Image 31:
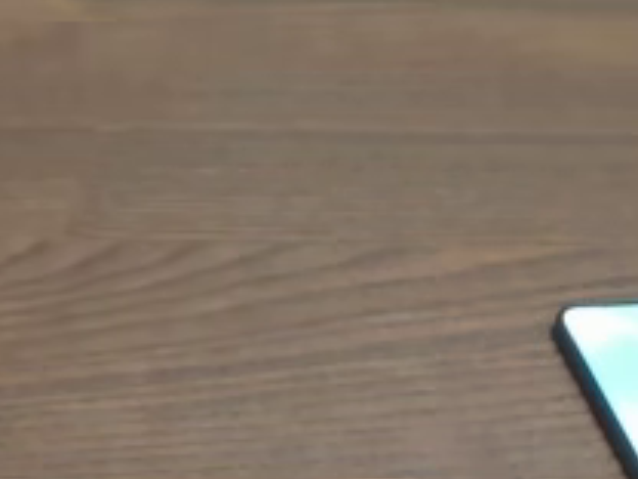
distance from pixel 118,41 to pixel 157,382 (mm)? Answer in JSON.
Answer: {"answer_mm": 267}
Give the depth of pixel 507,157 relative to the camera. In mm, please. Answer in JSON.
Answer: {"answer_mm": 478}
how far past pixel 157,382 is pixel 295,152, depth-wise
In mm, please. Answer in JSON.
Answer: {"answer_mm": 129}
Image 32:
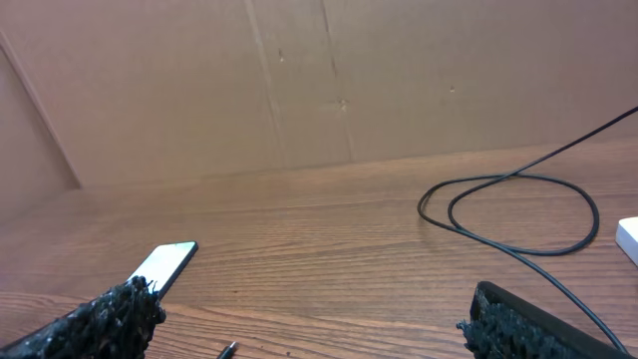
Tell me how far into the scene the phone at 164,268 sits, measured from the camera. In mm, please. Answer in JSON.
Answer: {"answer_mm": 455}
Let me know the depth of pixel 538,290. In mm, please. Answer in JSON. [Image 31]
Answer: {"answer_mm": 399}
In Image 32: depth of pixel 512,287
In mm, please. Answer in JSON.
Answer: {"answer_mm": 301}
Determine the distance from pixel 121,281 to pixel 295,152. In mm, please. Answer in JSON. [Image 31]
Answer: {"answer_mm": 124}
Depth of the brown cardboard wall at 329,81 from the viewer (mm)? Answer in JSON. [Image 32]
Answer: {"answer_mm": 597}
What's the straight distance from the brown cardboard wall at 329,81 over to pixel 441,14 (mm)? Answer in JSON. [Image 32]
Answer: {"answer_mm": 210}
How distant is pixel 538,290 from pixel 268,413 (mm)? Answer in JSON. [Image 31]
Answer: {"answer_mm": 127}
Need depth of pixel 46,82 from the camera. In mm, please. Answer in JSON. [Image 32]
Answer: {"answer_mm": 797}
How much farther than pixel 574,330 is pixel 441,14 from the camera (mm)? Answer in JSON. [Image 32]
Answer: {"answer_mm": 435}
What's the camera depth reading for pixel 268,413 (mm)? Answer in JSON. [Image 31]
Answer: {"answer_mm": 333}
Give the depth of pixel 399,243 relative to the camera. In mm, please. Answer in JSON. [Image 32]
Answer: {"answer_mm": 396}
